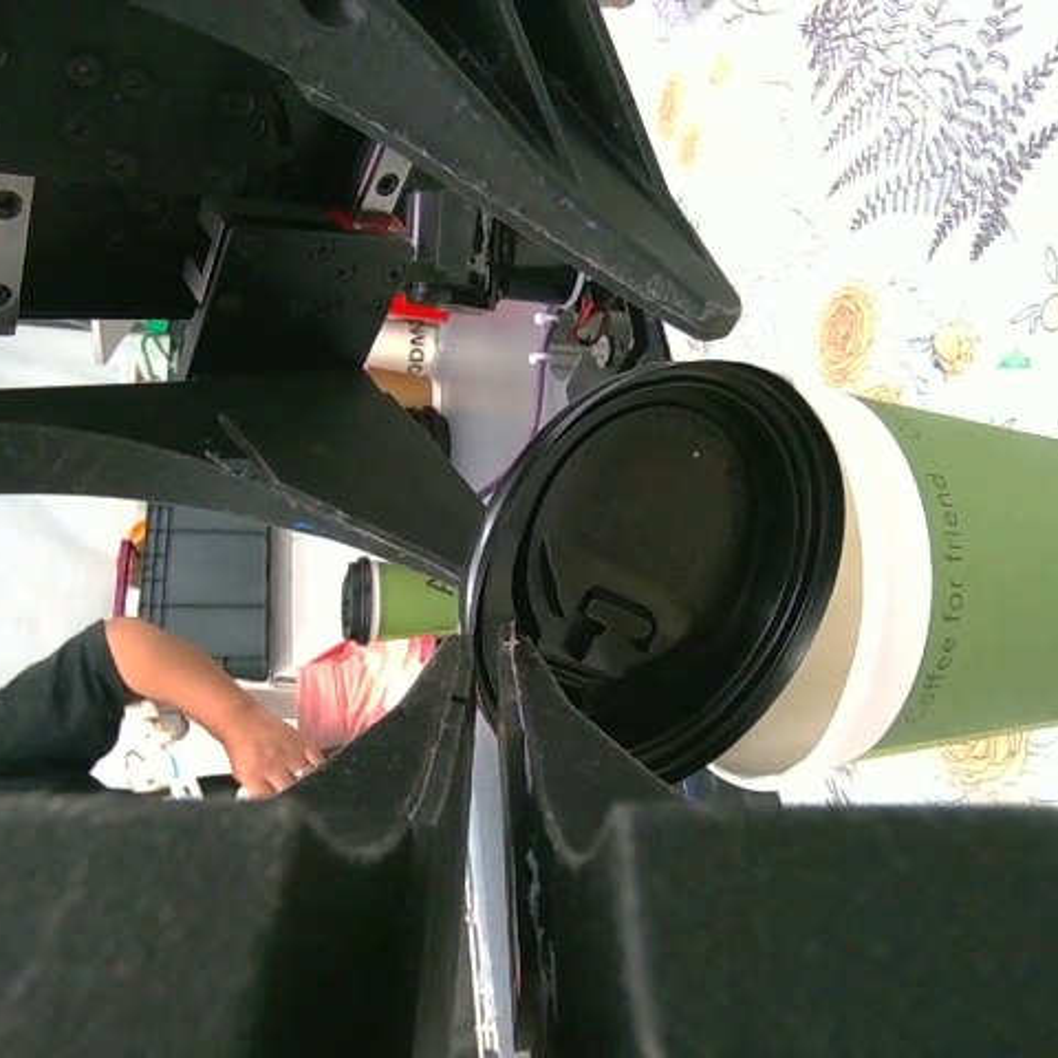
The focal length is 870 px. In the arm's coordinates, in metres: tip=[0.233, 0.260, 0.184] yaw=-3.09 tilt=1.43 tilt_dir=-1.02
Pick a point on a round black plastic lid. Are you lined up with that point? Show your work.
Round black plastic lid: pixel (662, 538)
Spot straight below the gripper: (731, 654)
Offset right in the image ≈ -0.001 m
Offset up in the image ≈ 0.021 m
Image right, in the arm's axes = (cos(yaw), sin(yaw)) = (cos(-3.09), sin(-3.09)) = (-0.999, -0.052)
Image up, in the arm's axes = (-sin(yaw), cos(yaw)) = (0.052, -0.999)
Move = offset right × image right + offset up × image up = -0.001 × (-0.999, -0.052) + 0.021 × (0.052, -0.999) = (0.002, -0.021) m
Target = tip + move = (0.233, 0.260) + (0.002, -0.021) = (0.235, 0.239) m
Distance to move = √(0.002² + (-0.021)²) = 0.021 m
Lined up (within 0.02 m)? 0.021 ≥ 0.02, so no
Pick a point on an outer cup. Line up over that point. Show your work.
Outer cup: pixel (1015, 594)
Spot straight below the gripper: (731, 654)
Offset right in the image ≈ 0.019 m
Offset up in the image ≈ 0.010 m
Image right, in the arm's axes = (cos(yaw), sin(yaw)) = (cos(-3.09), sin(-3.09)) = (-0.999, -0.052)
Image up, in the arm's axes = (-sin(yaw), cos(yaw)) = (0.052, -0.999)
Move = offset right × image right + offset up × image up = 0.019 × (-0.999, -0.052) + 0.010 × (0.052, -0.999) = (-0.018, -0.011) m
Target = tip + move = (0.233, 0.260) + (-0.018, -0.011) = (0.215, 0.249) m
Distance to move = √((-0.018)² + (-0.011)²) = 0.021 m
Lined up already (within 0.02 m)? 0.021 ≥ 0.02, so no
